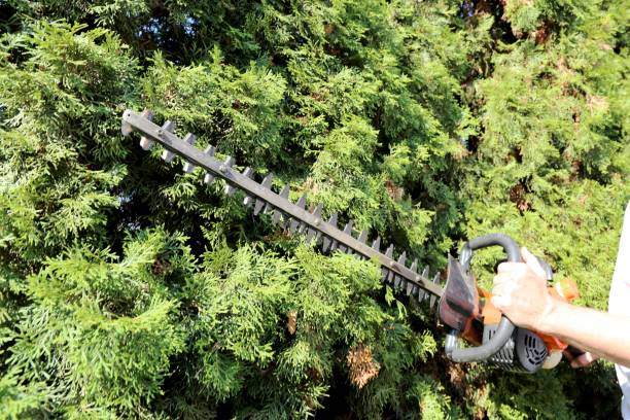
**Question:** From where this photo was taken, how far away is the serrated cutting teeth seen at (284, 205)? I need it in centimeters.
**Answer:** ~93.3 cm

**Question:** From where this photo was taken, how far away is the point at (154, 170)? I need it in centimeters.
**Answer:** ~96.9 cm

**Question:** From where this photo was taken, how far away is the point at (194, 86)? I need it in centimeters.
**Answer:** ~93.9 cm

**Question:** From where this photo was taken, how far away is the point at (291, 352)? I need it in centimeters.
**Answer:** ~101.0 cm

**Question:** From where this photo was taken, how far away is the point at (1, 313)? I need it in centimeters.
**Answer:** ~81.3 cm

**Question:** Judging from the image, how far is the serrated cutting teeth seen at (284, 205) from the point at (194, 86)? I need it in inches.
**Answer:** ~10.1 in

